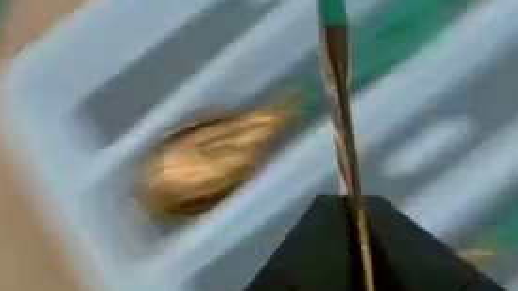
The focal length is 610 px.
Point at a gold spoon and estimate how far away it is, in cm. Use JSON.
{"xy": [201, 150], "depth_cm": 30.1}
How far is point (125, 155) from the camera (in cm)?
31.7
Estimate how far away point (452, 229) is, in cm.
28.9
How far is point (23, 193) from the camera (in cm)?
33.8
